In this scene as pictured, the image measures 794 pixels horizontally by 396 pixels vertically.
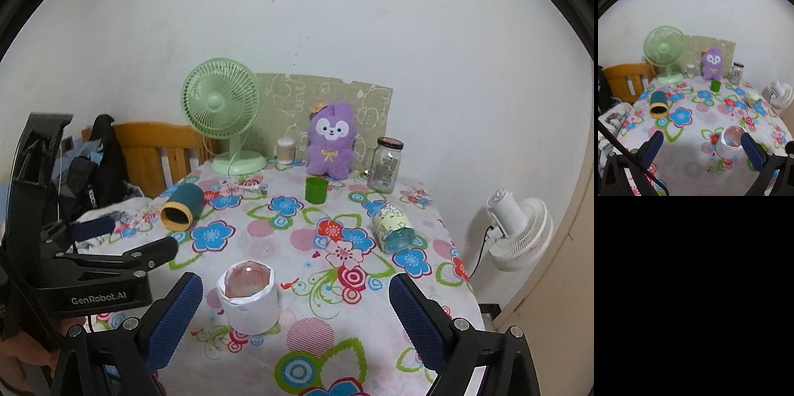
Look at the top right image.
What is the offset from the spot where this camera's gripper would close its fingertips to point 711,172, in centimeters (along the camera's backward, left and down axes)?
(-3.7, -2.5, 12.8)

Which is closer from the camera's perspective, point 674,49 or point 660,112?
point 660,112

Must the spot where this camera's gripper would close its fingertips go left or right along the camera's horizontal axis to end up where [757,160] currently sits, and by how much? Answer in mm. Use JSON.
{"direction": "right", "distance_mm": 47}

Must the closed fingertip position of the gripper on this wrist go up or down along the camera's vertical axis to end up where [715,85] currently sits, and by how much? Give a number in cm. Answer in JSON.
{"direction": "up", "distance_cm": 10.9}

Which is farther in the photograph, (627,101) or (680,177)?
(627,101)

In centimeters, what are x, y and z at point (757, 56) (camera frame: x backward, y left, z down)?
(-59.6, -50.3, -35.8)

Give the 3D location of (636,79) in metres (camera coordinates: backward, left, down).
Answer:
(-0.616, 0.468, -0.154)

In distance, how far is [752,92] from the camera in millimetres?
369

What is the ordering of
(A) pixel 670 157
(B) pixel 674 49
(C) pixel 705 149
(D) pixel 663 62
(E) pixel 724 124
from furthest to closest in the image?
(D) pixel 663 62
(B) pixel 674 49
(E) pixel 724 124
(C) pixel 705 149
(A) pixel 670 157

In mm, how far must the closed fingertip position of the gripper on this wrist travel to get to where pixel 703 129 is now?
156

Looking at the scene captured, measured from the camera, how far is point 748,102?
38.0 cm

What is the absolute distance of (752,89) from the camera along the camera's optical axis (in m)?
0.549

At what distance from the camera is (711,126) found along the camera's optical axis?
28.6cm

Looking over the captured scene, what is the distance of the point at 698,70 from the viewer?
665 mm

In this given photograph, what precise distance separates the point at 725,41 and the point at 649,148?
69.9 cm

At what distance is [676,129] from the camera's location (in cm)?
26.8

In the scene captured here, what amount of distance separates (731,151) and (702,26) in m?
0.676

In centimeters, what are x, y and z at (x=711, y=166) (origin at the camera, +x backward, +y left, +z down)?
(-17.8, -3.6, 16.4)

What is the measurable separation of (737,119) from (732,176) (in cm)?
20.9

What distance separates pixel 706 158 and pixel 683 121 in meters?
0.139

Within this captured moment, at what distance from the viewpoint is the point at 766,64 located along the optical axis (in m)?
0.627

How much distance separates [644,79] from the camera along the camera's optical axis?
653 millimetres

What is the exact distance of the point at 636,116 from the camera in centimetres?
29.1

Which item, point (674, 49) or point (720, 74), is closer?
point (674, 49)

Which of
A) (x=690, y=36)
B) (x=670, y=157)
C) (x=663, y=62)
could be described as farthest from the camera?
(x=690, y=36)

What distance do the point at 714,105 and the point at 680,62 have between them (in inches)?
16.54

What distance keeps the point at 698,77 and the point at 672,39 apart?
0.315 metres
